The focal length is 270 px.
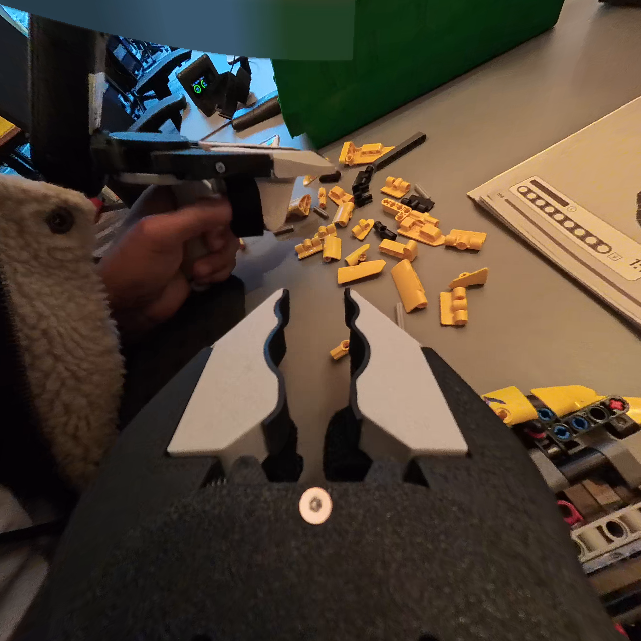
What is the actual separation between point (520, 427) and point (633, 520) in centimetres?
4.1

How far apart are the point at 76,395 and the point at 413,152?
340 mm

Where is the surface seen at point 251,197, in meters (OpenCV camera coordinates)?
(-0.049, -0.088, 0.194)

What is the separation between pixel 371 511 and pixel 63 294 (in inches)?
8.01

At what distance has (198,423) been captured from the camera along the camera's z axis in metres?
0.07

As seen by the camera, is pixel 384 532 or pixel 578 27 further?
pixel 578 27

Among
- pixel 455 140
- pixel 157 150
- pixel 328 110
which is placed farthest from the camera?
pixel 328 110

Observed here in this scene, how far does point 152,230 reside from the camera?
0.596 ft

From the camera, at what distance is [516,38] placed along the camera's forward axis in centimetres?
27.0

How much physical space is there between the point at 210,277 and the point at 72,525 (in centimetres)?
20.8

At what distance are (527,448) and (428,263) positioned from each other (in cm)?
13.0

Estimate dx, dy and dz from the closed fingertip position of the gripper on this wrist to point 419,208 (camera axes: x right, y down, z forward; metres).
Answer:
(0.081, -0.076, 0.067)

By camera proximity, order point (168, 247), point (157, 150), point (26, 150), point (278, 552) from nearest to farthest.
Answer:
point (278, 552) → point (157, 150) → point (168, 247) → point (26, 150)

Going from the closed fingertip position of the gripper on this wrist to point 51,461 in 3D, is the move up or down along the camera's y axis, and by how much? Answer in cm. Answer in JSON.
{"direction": "down", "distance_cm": 10.4}

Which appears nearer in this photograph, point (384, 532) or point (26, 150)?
point (384, 532)

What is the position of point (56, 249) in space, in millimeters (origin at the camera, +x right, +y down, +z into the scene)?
(-145, -39, 147)

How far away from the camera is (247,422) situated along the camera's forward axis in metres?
0.07

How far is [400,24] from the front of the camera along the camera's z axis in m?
0.24

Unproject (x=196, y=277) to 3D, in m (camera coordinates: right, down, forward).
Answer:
(-0.106, -0.036, 0.230)

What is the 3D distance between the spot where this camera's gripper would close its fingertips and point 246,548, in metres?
0.12

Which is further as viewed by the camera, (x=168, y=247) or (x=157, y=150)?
(x=168, y=247)

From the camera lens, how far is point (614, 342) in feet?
0.45

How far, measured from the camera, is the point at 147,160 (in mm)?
165

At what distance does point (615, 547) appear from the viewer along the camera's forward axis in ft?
0.31

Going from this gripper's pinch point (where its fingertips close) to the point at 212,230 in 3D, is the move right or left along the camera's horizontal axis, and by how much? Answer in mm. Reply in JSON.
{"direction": "left", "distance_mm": 81}

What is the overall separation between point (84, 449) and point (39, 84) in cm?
21.0

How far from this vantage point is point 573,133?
204mm
